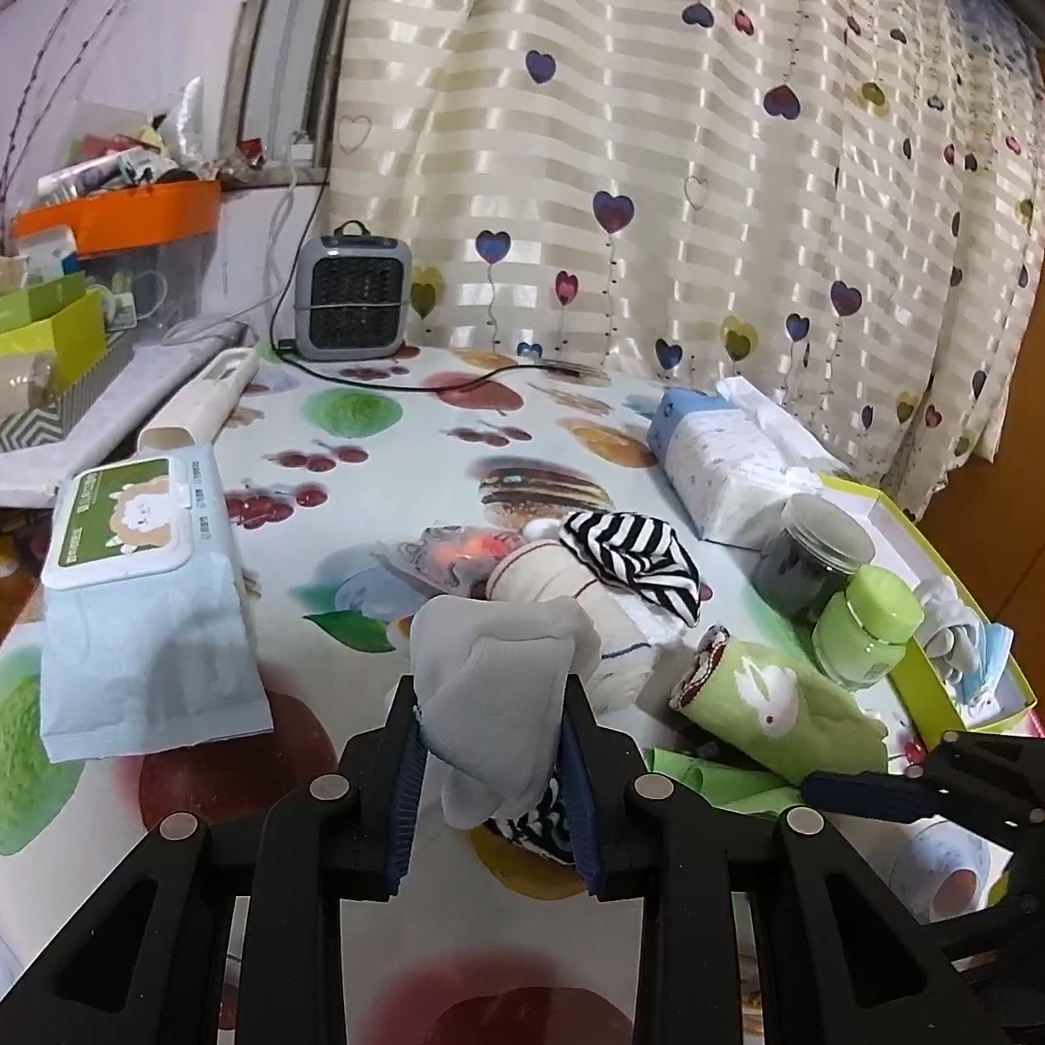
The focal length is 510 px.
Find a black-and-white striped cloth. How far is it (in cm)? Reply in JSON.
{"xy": [635, 551], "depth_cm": 23.3}
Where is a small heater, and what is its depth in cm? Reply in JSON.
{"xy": [352, 280], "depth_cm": 43.4}
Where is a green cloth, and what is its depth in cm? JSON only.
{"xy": [754, 696], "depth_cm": 18.3}
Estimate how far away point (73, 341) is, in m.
0.348
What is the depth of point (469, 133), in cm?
46.6
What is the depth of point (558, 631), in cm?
11.1
